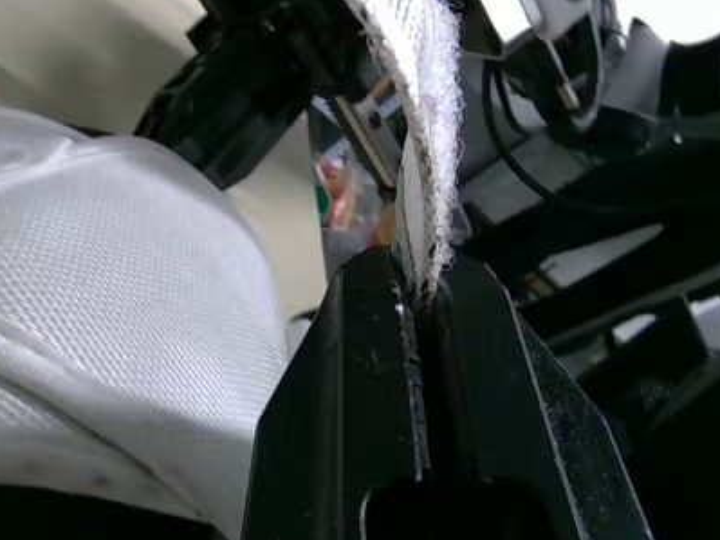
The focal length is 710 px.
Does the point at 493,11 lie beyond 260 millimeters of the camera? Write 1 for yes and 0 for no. 0
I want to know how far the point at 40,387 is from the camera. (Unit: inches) Depth: 3.4 inches.
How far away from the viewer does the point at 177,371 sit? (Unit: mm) Looks like 101 millimeters.
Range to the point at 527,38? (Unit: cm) Its depth is about 16.6 centimeters.
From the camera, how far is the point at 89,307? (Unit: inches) Approximately 3.8 inches.
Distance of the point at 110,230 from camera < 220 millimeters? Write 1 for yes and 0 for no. 1
